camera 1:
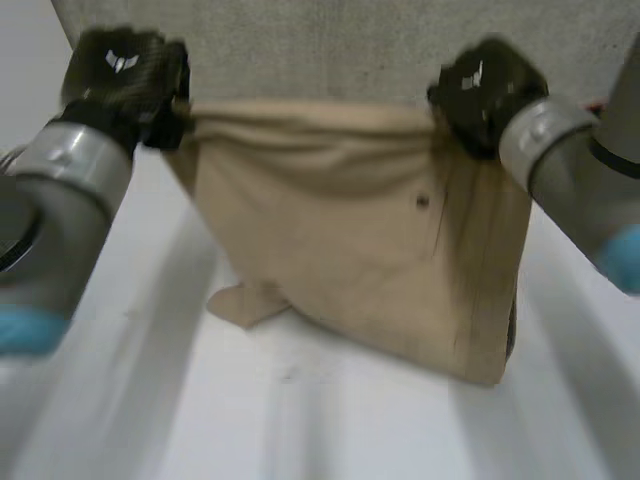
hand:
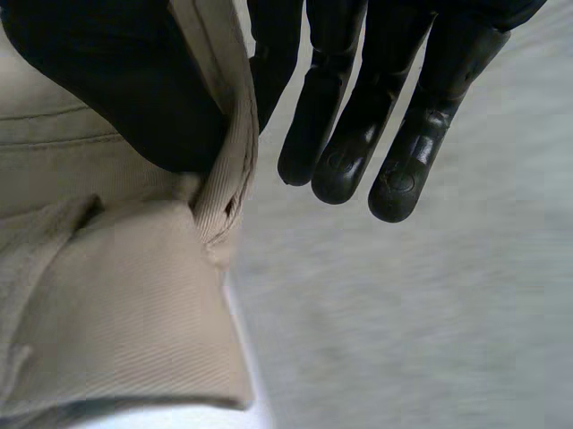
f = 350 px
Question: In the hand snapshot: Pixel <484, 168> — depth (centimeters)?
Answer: 55.1 cm

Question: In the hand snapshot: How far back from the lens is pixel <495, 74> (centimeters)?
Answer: 55.0 cm

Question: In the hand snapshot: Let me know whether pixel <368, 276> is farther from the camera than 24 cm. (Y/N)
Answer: Y

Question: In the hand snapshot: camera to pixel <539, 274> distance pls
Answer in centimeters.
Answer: 52.2 cm

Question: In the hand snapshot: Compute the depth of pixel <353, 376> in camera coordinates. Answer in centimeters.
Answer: 60.3 cm

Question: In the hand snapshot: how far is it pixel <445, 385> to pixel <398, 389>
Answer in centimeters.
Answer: 7.3 cm

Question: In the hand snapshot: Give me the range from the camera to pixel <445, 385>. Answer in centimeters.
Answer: 55.7 cm

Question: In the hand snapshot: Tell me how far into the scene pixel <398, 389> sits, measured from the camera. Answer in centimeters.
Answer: 57.9 cm

